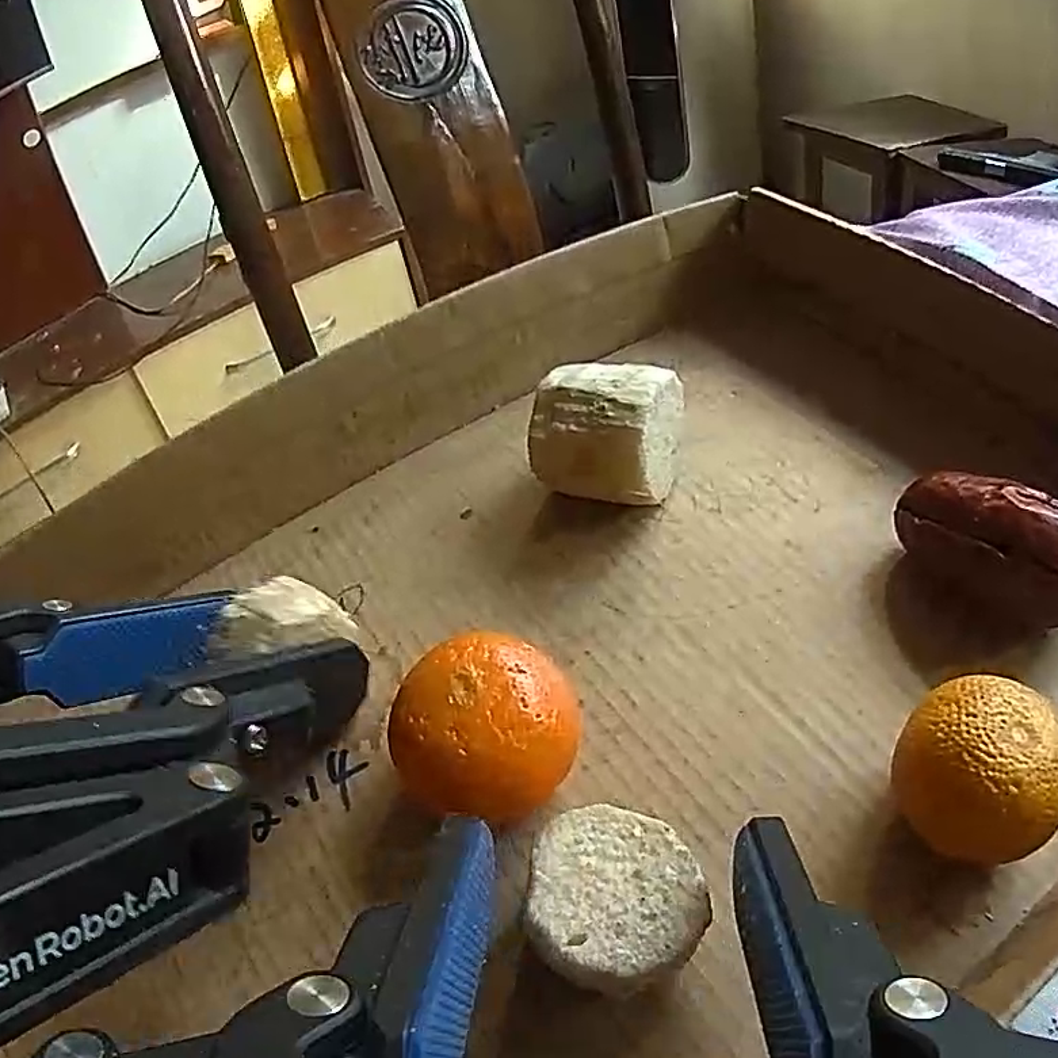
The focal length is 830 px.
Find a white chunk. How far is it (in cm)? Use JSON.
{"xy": [600, 423], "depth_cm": 18.0}
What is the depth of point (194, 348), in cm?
138.4
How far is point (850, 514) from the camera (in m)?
0.197
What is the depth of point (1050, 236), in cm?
29.9
